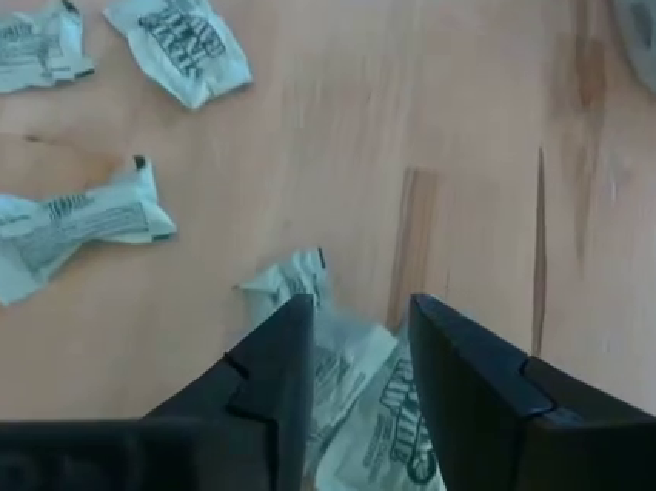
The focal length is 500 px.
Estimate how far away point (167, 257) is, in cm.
14.7
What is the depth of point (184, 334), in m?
0.141
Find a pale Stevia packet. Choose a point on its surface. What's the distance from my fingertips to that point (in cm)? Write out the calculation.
Where the fingertips would meet: at (372, 322), depth ≈ 10.9 cm
Pale Stevia packet: at (190, 54), depth ≈ 16.3 cm
Forward = object depth - fingertip depth = 16.3 - 10.9 = 5.4 cm
Right of the fingertips ≈ -5.4 cm
Down from the fingertips ≈ -7.8 cm
Total distance = √(forward² + right² + down²) = √(5.4² + (-5.4)² + (-7.8)²) = 10.9 cm
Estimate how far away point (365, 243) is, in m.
0.152
